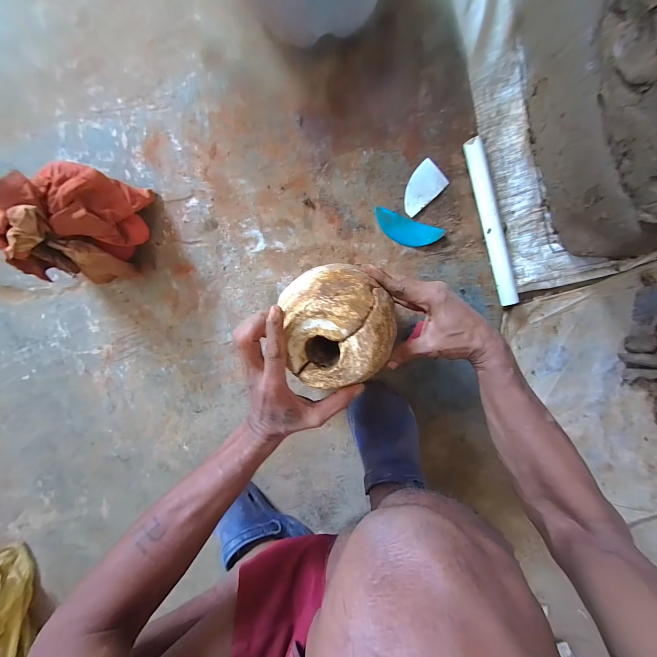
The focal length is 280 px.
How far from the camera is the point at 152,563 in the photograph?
269 mm

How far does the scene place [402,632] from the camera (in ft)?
0.345

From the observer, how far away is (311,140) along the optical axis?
1.507ft

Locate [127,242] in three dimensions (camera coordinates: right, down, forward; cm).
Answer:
(-31.1, -13.3, 43.3)

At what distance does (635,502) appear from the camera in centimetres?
50.4

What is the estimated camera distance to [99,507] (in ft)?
1.852

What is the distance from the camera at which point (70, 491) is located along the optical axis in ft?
1.831

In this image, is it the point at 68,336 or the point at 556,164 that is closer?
the point at 556,164

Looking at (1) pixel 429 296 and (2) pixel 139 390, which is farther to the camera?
(2) pixel 139 390

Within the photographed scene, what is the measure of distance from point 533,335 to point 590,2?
41.9 centimetres

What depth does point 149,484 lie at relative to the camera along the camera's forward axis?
55.0cm

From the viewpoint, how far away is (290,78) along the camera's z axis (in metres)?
0.440

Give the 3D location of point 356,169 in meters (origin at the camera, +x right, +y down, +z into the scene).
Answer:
(0.047, -0.263, 0.465)

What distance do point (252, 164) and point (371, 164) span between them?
0.198 metres

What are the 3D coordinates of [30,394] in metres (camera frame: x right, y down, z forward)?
(-0.572, 0.127, 0.538)

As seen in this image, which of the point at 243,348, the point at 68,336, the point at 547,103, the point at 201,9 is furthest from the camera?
the point at 68,336

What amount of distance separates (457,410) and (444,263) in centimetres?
27.0

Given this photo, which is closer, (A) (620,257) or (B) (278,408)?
(B) (278,408)

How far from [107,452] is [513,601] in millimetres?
671

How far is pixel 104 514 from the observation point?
0.565 m

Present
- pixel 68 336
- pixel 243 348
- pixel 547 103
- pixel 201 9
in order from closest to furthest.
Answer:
pixel 243 348 → pixel 547 103 → pixel 201 9 → pixel 68 336

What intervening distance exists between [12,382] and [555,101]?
100.9 cm

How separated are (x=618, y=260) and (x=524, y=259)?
0.500ft
